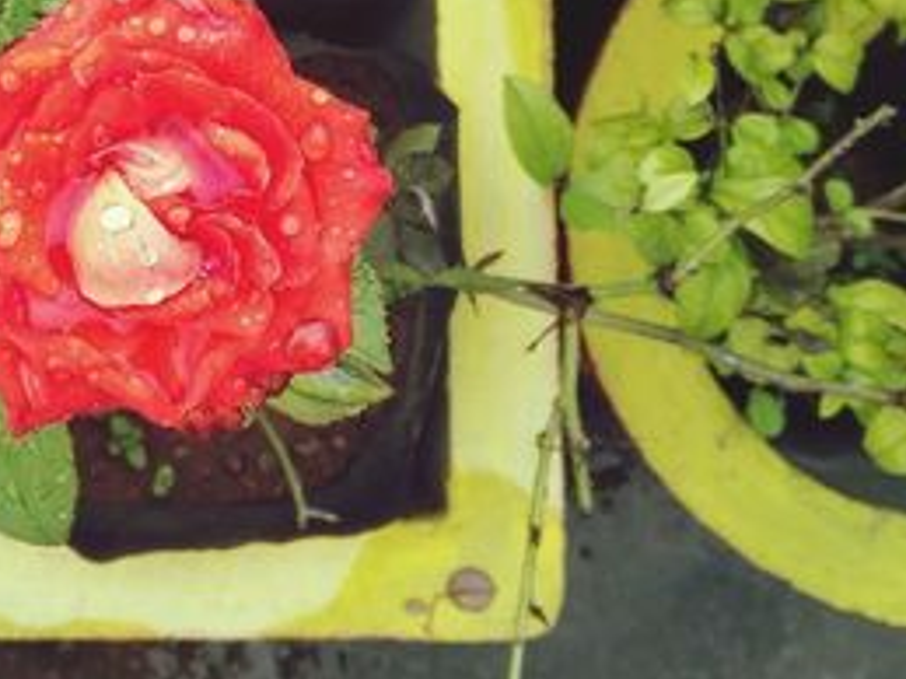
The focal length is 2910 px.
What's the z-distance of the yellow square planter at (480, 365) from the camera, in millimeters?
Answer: 883 mm
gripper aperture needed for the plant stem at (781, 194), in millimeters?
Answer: 3 mm
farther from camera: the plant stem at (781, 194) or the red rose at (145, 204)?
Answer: the plant stem
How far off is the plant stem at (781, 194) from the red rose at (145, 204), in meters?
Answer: 0.283 m
